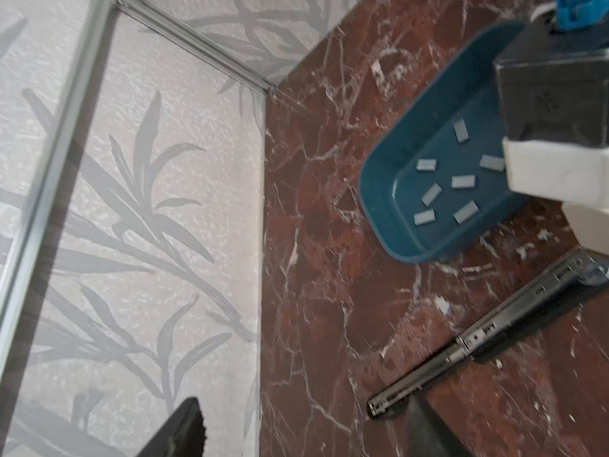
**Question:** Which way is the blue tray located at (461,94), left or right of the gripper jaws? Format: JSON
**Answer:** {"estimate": "right"}

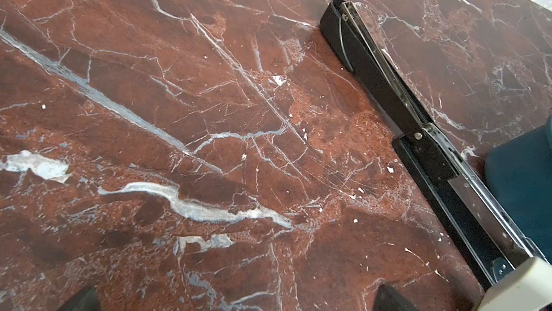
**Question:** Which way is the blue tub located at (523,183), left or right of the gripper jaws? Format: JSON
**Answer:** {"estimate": "right"}

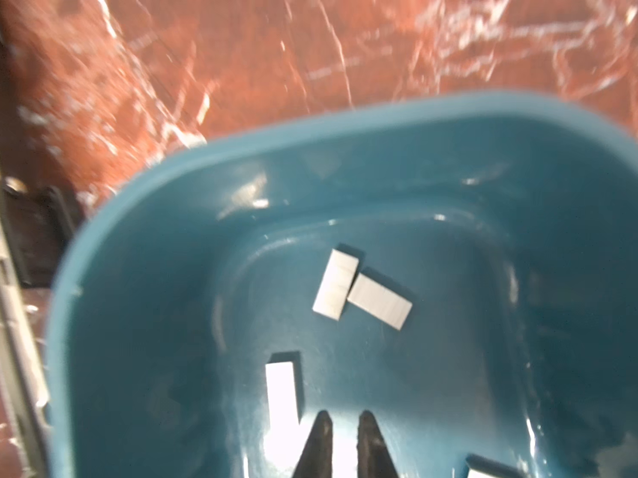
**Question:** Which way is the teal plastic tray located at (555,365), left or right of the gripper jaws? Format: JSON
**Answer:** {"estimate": "right"}

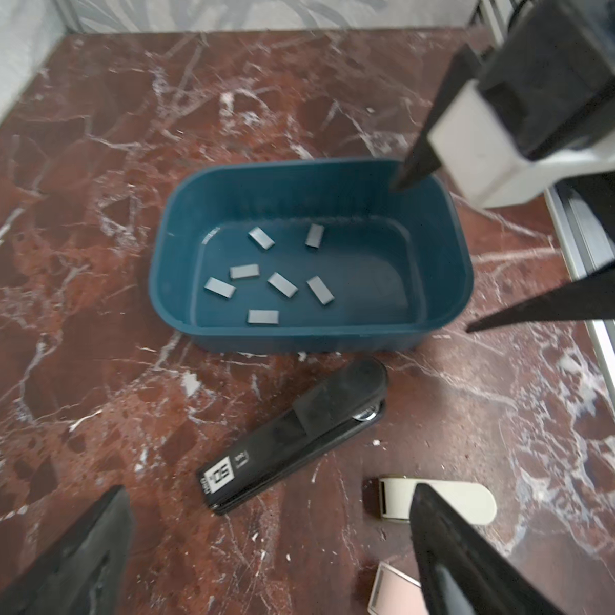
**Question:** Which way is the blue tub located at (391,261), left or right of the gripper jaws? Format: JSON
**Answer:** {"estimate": "right"}

